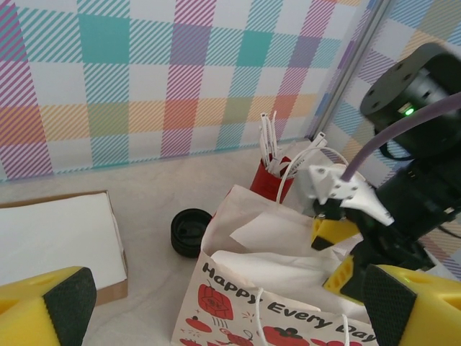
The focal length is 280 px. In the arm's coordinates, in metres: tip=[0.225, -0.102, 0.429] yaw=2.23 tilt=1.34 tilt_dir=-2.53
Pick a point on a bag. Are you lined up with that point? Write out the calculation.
Bag: at (288, 288)
Where the gripper would land, going straight down: below the picture
Gap right in the picture ≈ 0.111 m
Gap up in the picture ≈ 0.107 m
Picture right, in the arm's axes = (cos(yaw), sin(yaw)) = (cos(2.23), sin(2.23)) = (-0.612, 0.790)
Picture up, in the arm's axes = (-sin(yaw), cos(yaw)) = (-0.790, -0.612)
Move = gap right · picture right + gap up · picture up = 0.111 · (-0.612, 0.790) + 0.107 · (-0.790, -0.612) = (-0.152, 0.022) m
New position = tip + move = (0.225, -0.102) + (-0.152, 0.022) = (0.073, -0.080) m
Distance to move = √((-0.152)² + 0.022²) = 0.154 m
Lined up (within 0.02 m)? 0.154 ≥ 0.02, so no
